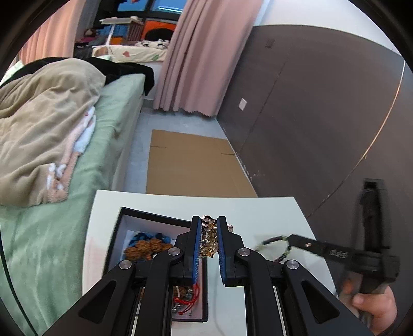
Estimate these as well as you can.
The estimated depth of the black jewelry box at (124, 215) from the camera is 16.9 cm.
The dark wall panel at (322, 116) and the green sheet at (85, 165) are 90.1 cm apart.
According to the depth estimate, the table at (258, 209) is 31.0 cm from the camera.
